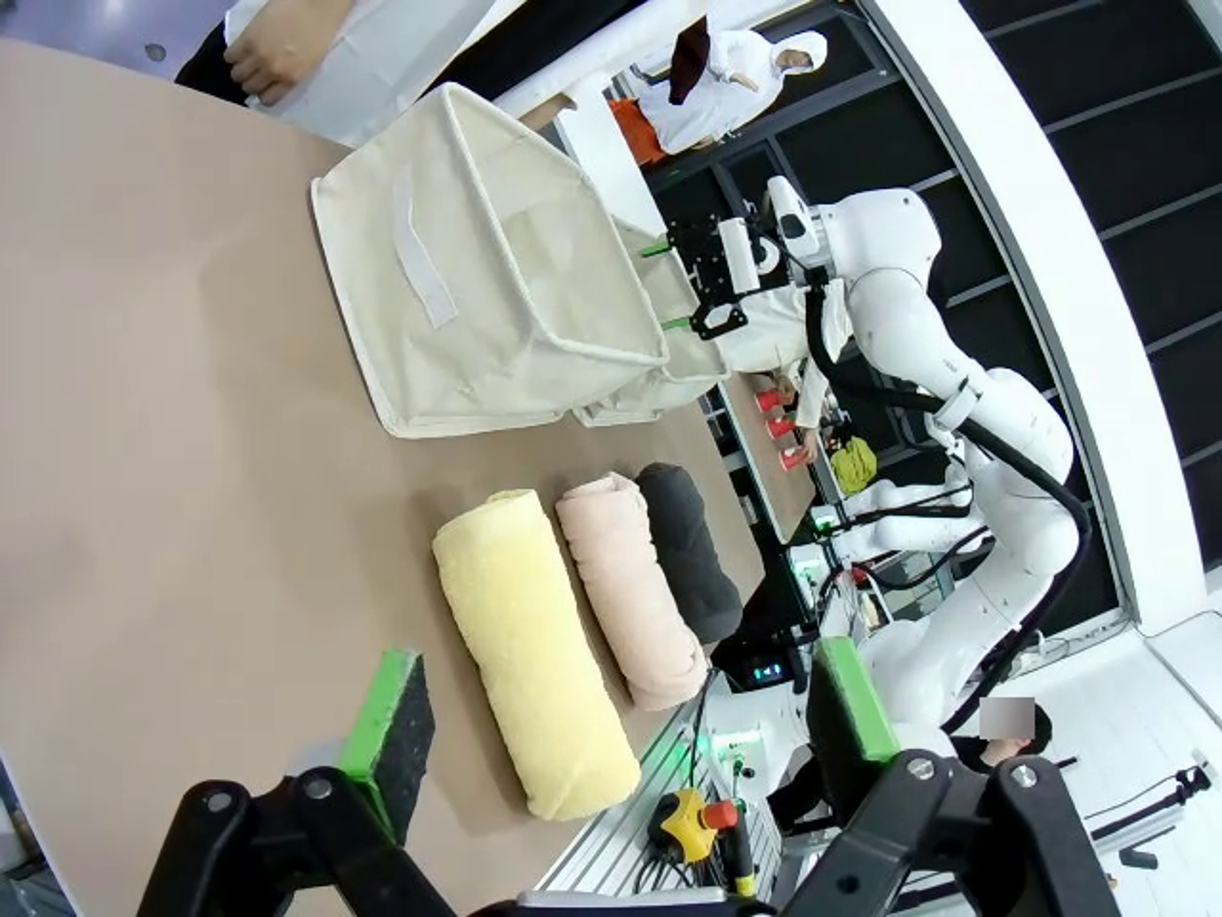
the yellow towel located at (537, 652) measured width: 7.3 centimetres
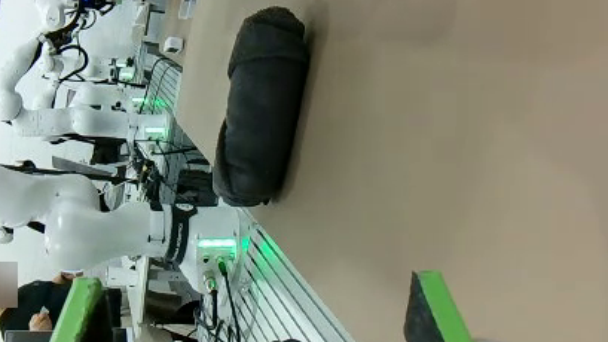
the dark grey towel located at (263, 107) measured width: 7.5 centimetres
